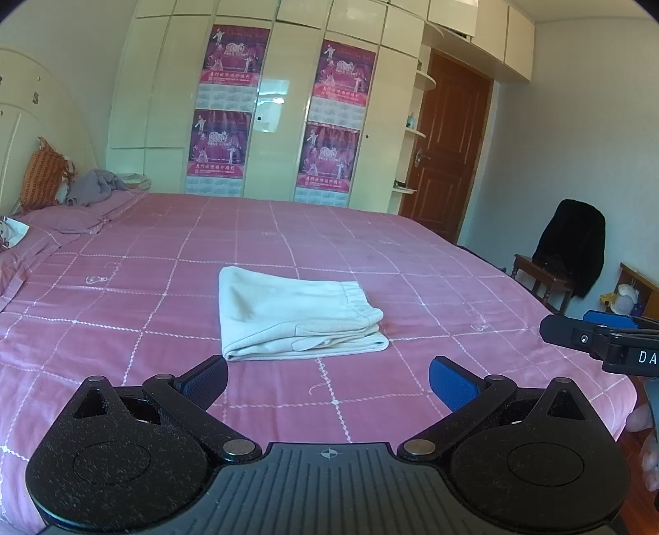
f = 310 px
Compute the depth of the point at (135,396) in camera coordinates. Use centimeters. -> Approximately 7.9 centimeters.
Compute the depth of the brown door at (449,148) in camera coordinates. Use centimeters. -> Approximately 269.9 centimeters.
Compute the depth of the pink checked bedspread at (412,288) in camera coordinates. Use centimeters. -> Approximately 90.9 centimeters.
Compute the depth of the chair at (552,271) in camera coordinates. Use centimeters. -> Approximately 179.8 centimeters.
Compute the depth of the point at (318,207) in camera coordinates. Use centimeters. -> Approximately 159.3 centimeters.
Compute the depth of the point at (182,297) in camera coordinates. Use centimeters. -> Approximately 65.5 centimeters.
